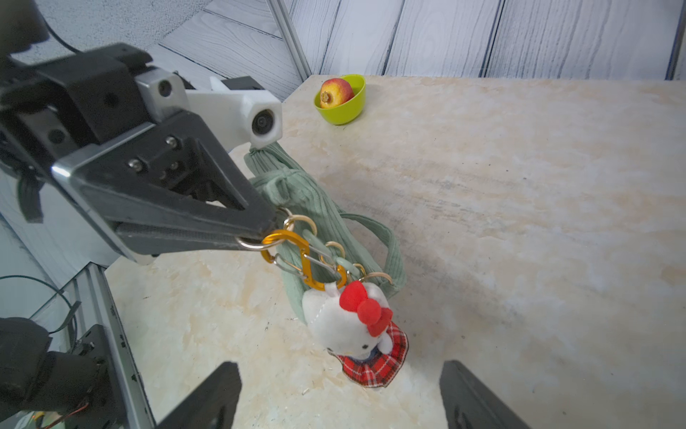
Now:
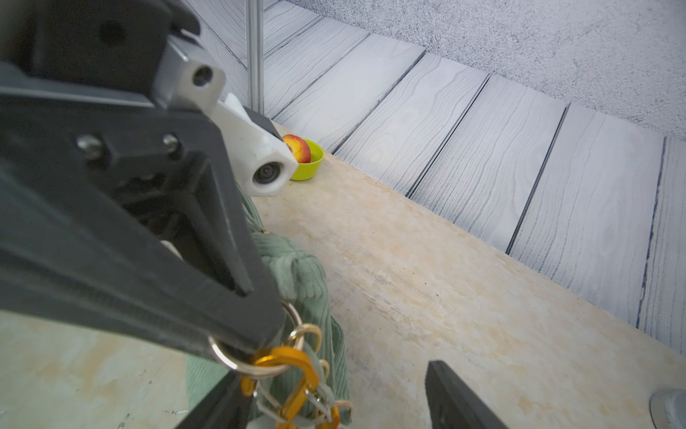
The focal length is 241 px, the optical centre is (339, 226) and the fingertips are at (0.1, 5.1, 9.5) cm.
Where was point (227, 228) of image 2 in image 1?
[224, 176]
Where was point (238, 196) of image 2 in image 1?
[226, 153]
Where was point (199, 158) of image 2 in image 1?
[192, 141]
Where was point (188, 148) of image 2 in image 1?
[182, 139]
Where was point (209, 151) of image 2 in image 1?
[195, 133]
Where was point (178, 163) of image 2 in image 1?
[183, 150]
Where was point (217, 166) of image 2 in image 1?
[203, 140]
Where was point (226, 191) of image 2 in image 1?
[214, 153]
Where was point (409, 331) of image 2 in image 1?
[485, 227]
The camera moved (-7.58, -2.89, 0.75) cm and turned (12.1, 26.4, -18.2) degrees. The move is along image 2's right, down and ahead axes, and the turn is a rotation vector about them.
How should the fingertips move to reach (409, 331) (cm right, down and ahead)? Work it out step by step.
Same point in image 1: (485, 227)
Lens distortion: small
With the camera's turn undone = (485, 227) rotated by (-12.1, -26.4, 18.2) degrees = (349, 300)
Shift in x = 349 - 409 = -60 px
Pixels from centre = 349 - 339 = 10 px
Depth = (focal length · move right - pixels from centre · move ahead) / shift = (241 · (-7.58) - 10 · 0.75) / (-60) = (-1826.78 - 7.5) / (-60) = -1834.28 / (-60) = 30.6 cm
Right of the camera ≈ 9.0 cm
Down from the camera ≈ 12.5 cm
From the fingertips = (right, down, depth) - fingertips = (9.0, 12.5, 30.6) - (0.1, 5.1, 9.5) = (8.9, 7.4, 21.1) cm
Between the fingers? no
